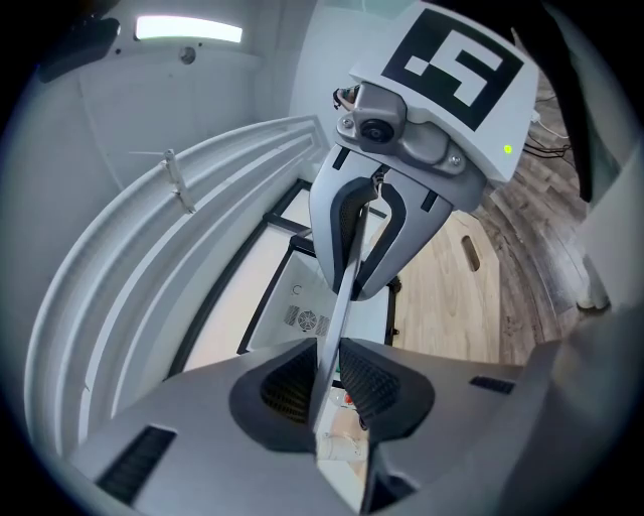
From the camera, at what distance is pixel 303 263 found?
0.631m

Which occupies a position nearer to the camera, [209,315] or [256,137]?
[209,315]

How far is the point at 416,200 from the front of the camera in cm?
10.1

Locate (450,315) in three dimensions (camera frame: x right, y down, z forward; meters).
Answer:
(0.330, 0.153, 0.321)

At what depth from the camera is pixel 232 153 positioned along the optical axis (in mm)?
1023

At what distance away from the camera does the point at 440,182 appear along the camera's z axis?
0.303 ft

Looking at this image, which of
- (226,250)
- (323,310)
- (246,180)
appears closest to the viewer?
(323,310)

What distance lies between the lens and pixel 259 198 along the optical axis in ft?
4.280

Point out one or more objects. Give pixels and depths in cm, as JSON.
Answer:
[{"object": "thin white bar", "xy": [331, 348], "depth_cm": 8.1}]

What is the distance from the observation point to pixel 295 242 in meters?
0.572

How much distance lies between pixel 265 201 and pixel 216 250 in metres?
0.727

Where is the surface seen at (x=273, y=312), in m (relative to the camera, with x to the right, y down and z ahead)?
(-0.199, 0.210, 0.546)

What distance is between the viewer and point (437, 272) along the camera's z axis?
1.410 ft

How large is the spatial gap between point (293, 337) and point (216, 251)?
0.848m

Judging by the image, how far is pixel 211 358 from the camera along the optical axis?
809 mm

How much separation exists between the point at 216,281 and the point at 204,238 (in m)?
0.363

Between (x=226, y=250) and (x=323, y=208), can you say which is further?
(x=226, y=250)

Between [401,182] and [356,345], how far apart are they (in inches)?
4.50
